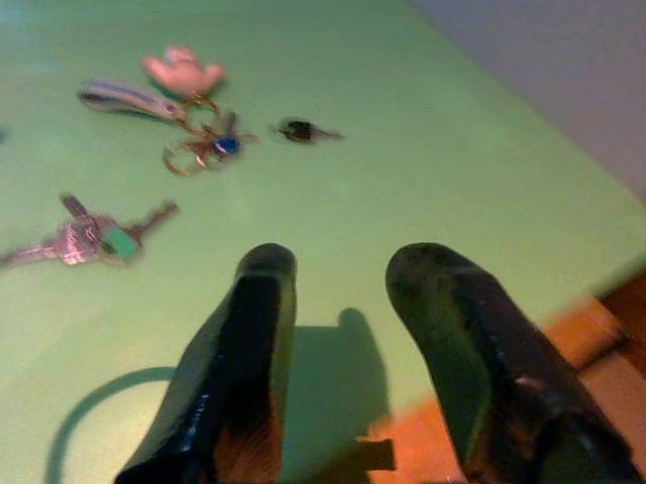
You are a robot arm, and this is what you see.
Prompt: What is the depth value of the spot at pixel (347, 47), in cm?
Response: 33.8 cm

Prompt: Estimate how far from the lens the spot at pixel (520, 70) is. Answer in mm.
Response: 324 mm

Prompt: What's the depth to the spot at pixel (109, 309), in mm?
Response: 187 mm

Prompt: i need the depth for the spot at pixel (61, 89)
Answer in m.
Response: 0.260 m

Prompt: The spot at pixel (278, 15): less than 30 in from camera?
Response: Yes

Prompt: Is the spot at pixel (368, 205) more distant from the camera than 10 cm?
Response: Yes

